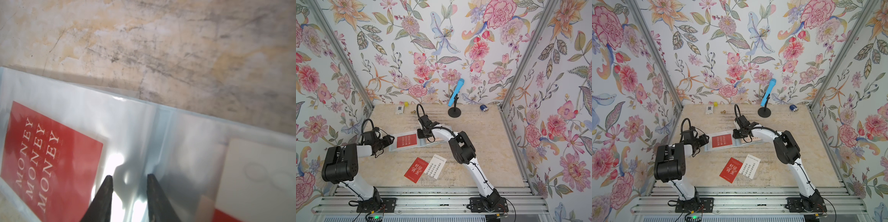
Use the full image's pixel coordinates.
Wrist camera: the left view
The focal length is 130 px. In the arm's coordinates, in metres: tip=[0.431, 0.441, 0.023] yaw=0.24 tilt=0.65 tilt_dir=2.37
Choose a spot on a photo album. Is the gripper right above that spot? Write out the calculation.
Photo album: pixel (129, 123)
Where the gripper would land: (130, 184)
Gap right in the picture ≈ 0.001 m
Gap up in the picture ≈ 0.042 m
Picture right, in the arm's axes = (cos(yaw), sin(yaw)) = (cos(0.24), sin(0.24)) = (0.971, 0.238)
Picture up, in the arm's axes = (-sin(yaw), cos(yaw)) = (-0.238, 0.971)
Move = gap right × picture right + gap up × picture up = 0.001 × (0.971, 0.238) + 0.042 × (-0.238, 0.971) = (-0.009, 0.041) m
New position = tip + move = (0.431, 0.441) + (-0.009, 0.041) = (0.422, 0.482) m
Distance to move = √((-0.009)² + 0.041²) = 0.042 m
Lined up (within 0.02 m)? 0.042 ≥ 0.02, so no
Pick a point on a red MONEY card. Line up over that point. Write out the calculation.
Red MONEY card: pixel (49, 156)
Where the gripper would land: (130, 184)
Gap right in the picture ≈ -0.084 m
Gap up in the picture ≈ 0.011 m
Picture right, in the arm's axes = (cos(yaw), sin(yaw)) = (cos(0.24), sin(0.24)) = (0.971, 0.238)
Picture up, in the arm's axes = (-sin(yaw), cos(yaw)) = (-0.238, 0.971)
Move = gap right × picture right + gap up × picture up = -0.084 × (0.971, 0.238) + 0.011 × (-0.238, 0.971) = (-0.084, -0.009) m
New position = tip + move = (0.431, 0.441) + (-0.084, -0.009) = (0.347, 0.432) m
Distance to move = √((-0.084)² + (-0.009)²) = 0.084 m
Lined up already (within 0.02 m)? 0.084 ≥ 0.02, so no
